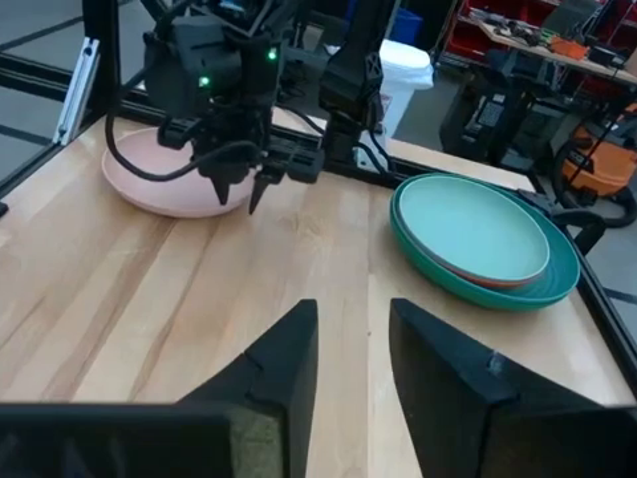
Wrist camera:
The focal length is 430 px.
Need depth of the surface at [453, 21] from the camera.
A) 394 centimetres B) 751 centimetres
Answer: A
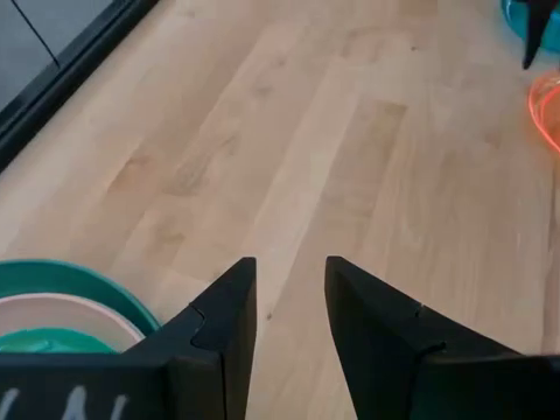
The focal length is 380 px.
Need depth of the surface at [196, 125] from the camera.
A) 39 centimetres B) 68 centimetres
Answer: A
